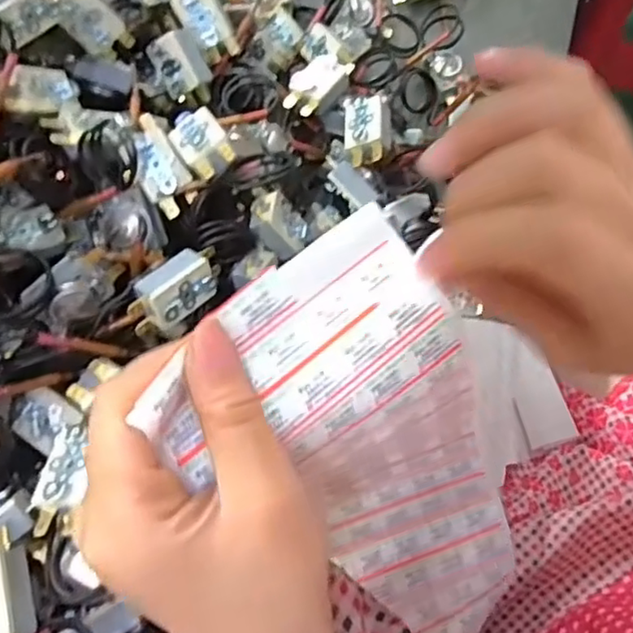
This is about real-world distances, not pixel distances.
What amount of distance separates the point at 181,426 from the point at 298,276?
60 millimetres

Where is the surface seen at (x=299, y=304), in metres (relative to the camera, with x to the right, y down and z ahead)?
(-0.005, -0.005, 0.218)

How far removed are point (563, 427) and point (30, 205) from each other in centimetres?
46.3

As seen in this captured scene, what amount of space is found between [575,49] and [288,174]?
3.289 ft

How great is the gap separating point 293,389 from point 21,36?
11.20 inches

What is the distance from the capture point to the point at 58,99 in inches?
15.14

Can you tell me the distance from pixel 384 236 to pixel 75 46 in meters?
0.29

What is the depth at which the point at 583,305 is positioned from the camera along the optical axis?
0.17 m

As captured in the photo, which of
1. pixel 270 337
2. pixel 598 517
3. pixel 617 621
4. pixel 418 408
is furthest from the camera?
pixel 598 517

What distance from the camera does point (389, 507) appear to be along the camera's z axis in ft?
1.13

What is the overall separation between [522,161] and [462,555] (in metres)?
0.26

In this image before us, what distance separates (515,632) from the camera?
1.533ft

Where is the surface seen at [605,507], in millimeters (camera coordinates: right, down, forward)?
(215, 141, 452)

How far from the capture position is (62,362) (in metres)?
0.34

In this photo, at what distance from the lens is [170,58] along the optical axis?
0.42m

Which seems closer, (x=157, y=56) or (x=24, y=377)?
(x=24, y=377)

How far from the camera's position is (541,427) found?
0.56m

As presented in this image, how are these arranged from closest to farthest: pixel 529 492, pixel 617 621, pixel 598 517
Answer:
1. pixel 617 621
2. pixel 598 517
3. pixel 529 492

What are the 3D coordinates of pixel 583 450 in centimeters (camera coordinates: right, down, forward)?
(23.2, 11.5, 52.7)

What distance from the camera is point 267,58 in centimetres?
49.2

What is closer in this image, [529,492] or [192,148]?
[192,148]

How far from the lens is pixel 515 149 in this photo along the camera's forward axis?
153 millimetres

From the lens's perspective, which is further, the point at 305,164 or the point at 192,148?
the point at 305,164
